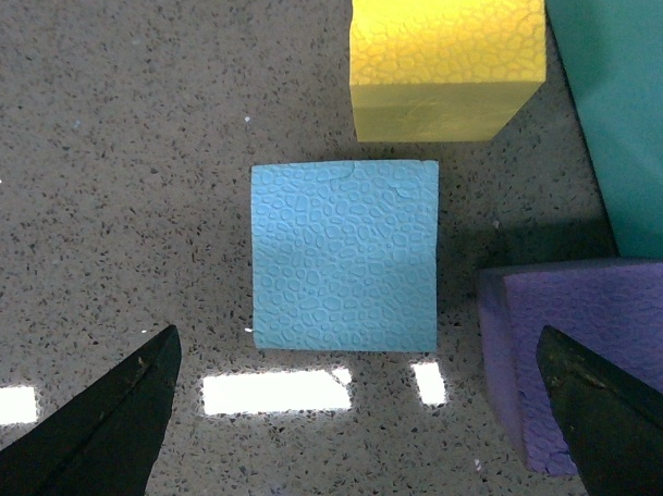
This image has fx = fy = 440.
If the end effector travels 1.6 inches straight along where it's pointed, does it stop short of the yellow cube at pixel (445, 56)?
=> yep
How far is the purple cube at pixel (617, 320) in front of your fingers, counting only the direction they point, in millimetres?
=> It's 20 millimetres.
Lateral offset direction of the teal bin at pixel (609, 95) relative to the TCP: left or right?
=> Right, as far as I can tell.
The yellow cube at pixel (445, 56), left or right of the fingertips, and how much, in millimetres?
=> Something like 32 millimetres to the right.
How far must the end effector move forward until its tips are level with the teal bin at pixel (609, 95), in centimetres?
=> It's 8.8 centimetres.
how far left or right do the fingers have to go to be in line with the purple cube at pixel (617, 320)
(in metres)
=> Estimate: 0.079 metres to the right.
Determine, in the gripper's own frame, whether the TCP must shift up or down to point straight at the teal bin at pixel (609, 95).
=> It's up in the gripper's frame.
